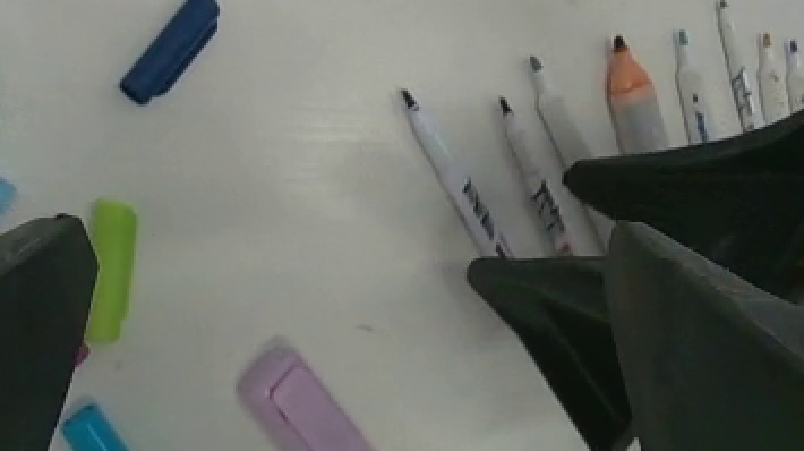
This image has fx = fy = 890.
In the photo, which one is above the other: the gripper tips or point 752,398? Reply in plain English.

The gripper tips appear above point 752,398 in the photo.

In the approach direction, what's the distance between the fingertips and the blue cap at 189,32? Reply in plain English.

Roughly 123 mm.

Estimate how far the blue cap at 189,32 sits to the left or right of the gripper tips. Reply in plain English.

Something like 56 mm left.

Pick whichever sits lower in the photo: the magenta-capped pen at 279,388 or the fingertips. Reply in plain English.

In the photo, the magenta-capped pen at 279,388 appears lower than the fingertips.

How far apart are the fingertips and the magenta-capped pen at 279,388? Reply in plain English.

It measures 149 mm.

